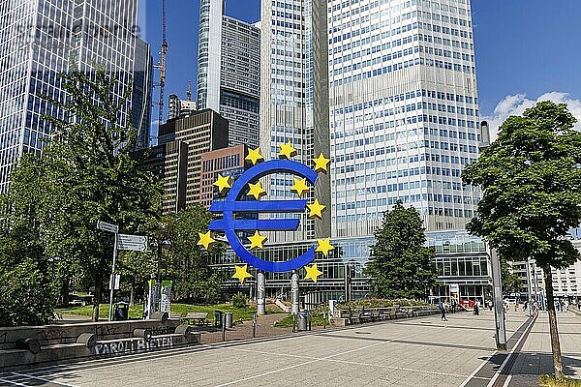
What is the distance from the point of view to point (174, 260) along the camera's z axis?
6588 centimetres

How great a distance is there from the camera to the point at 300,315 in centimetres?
2873

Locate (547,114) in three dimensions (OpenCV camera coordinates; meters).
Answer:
(7.08, -2.17, 13.24)

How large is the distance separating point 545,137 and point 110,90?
2194cm

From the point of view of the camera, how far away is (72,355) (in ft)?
49.5

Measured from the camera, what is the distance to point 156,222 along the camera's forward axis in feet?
115

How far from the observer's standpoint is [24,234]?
41.2 m

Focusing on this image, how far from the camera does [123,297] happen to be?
233ft

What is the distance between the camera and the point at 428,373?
14117 millimetres

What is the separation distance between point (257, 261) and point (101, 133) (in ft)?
57.3

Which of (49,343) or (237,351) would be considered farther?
(237,351)

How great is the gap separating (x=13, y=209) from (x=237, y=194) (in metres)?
22.4

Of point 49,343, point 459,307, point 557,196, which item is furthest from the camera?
point 459,307

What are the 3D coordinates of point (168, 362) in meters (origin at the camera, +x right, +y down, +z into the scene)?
(-3.93, 5.42, 15.45)

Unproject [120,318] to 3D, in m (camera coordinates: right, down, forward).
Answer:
(-8.67, 6.40, 24.55)

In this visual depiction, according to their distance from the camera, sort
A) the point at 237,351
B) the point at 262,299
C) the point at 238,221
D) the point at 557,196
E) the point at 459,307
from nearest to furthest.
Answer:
the point at 557,196 < the point at 237,351 < the point at 238,221 < the point at 262,299 < the point at 459,307

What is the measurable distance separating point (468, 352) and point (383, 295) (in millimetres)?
38141

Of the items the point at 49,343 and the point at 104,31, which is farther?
the point at 104,31

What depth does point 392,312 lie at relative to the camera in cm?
4044

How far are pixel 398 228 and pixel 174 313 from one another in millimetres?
31045

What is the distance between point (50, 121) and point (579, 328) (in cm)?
3739

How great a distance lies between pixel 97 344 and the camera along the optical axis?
15945mm
